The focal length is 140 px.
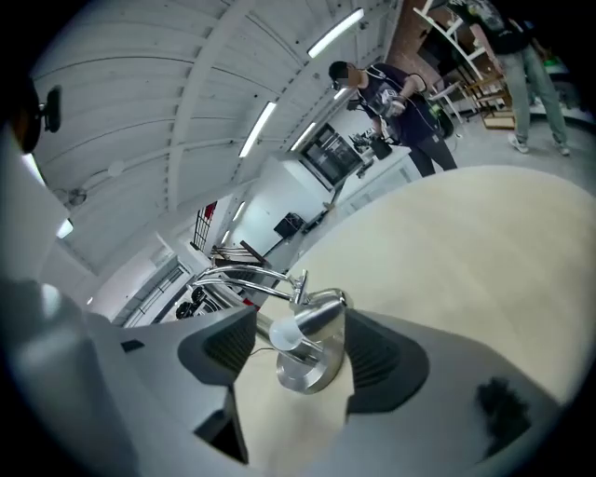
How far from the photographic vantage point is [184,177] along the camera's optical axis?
2.118m

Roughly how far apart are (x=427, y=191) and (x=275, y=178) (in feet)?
15.467

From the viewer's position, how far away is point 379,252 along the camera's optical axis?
0.319 m

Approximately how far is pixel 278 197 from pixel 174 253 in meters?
3.554

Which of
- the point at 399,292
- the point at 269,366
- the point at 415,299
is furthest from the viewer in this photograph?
the point at 269,366

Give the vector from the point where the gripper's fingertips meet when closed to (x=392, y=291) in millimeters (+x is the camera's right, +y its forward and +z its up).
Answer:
(169, 108, -39)

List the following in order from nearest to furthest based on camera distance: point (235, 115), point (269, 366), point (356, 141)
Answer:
1. point (269, 366)
2. point (235, 115)
3. point (356, 141)

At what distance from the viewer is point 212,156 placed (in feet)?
7.806

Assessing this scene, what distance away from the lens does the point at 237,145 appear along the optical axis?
2.719 meters

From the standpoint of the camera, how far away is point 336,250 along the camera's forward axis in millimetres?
517

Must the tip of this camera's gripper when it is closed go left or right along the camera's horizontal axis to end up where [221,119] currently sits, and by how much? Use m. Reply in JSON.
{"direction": "left", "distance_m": 1.332}

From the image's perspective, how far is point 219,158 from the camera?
2599 millimetres

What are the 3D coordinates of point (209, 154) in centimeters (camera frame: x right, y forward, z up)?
(-180.0, 224.5, 169.1)

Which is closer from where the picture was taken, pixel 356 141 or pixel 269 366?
pixel 269 366

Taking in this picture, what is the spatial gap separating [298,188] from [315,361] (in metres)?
4.681

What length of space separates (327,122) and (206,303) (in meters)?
6.142

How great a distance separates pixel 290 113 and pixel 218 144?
226.6 cm

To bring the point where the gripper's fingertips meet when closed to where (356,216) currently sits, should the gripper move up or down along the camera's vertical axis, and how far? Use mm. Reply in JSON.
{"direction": "up", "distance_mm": 156}

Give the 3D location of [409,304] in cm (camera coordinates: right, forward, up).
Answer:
(16.6, 17.2, -9.9)

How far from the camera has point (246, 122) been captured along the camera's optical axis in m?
2.263

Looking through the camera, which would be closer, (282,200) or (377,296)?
(377,296)

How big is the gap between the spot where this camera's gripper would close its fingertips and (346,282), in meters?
0.264

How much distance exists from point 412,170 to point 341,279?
84.3 cm

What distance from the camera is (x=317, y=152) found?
4651 mm

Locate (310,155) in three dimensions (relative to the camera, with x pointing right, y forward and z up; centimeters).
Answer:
(36.4, 476.1, 314.1)

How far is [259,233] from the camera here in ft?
17.386

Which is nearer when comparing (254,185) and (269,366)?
(269,366)
